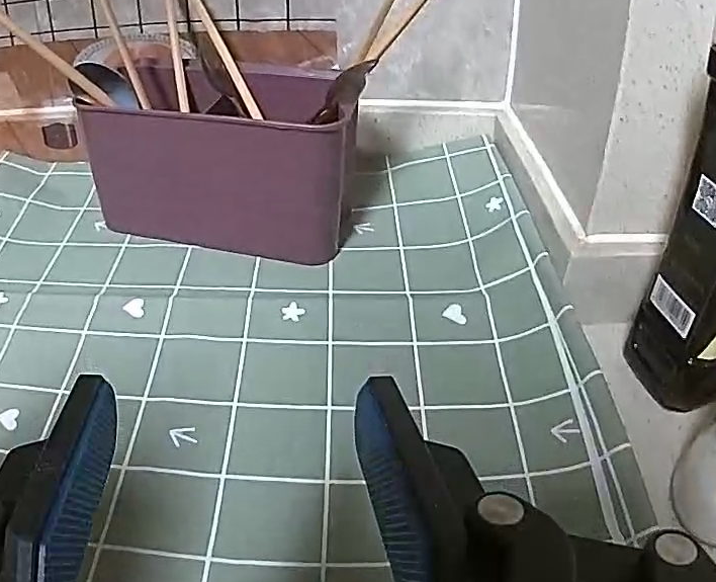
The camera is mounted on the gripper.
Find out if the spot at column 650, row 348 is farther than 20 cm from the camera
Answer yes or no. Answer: yes
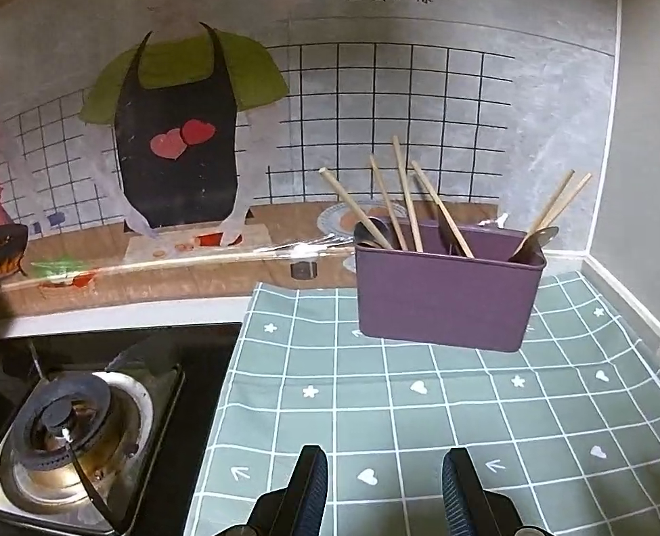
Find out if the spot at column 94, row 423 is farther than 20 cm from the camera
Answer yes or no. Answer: yes
